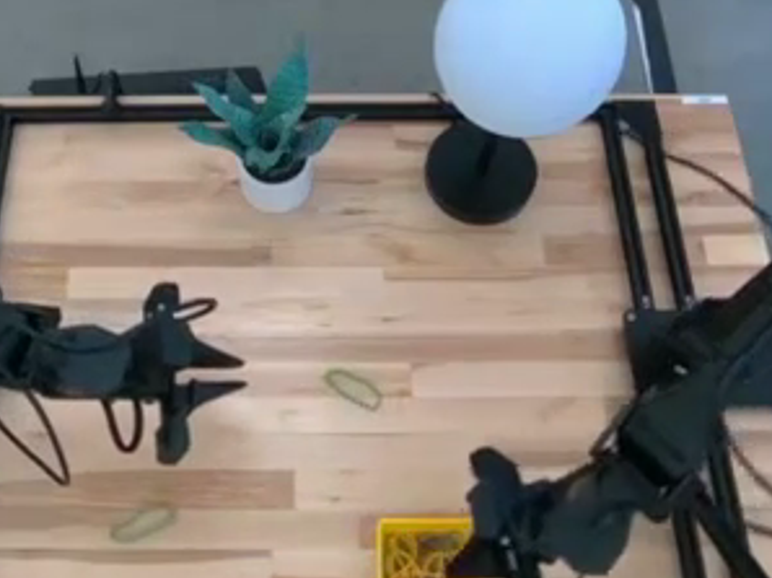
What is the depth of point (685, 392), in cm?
70.1
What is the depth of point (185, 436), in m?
0.798
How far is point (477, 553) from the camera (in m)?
0.813
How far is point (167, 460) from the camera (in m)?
0.809
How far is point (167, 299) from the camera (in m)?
0.870
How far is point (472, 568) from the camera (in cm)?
79.8
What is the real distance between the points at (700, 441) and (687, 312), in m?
0.263
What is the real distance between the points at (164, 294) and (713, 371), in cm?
52.5
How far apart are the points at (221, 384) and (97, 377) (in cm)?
16.9
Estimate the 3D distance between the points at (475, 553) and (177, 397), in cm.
33.2
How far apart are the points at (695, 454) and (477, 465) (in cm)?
21.3
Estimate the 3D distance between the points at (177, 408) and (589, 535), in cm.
39.7
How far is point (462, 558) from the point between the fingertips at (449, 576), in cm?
2.9
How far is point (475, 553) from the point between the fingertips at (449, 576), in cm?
4.0
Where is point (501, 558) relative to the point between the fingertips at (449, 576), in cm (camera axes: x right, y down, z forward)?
4.0, -3.8, -4.9
